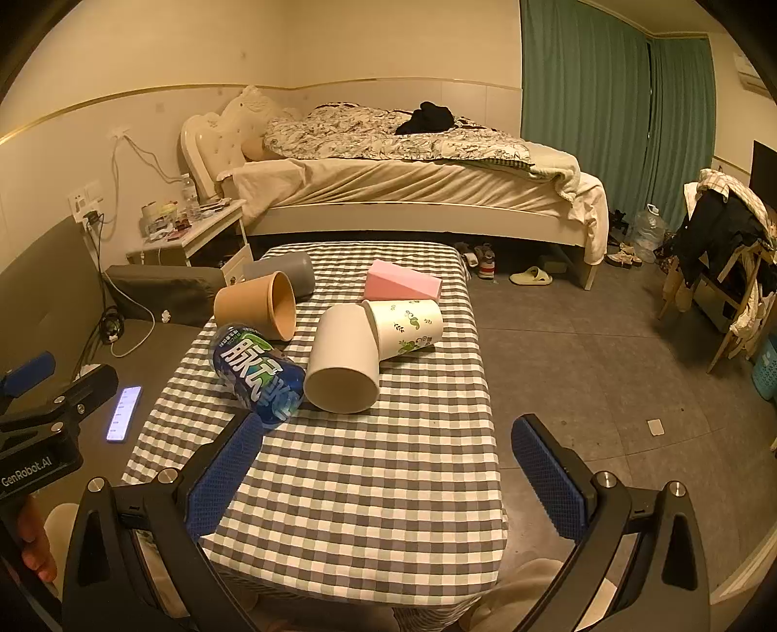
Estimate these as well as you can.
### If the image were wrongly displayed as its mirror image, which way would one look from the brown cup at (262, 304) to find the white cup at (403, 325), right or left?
left

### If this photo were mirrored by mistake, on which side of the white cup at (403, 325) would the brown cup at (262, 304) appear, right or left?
right

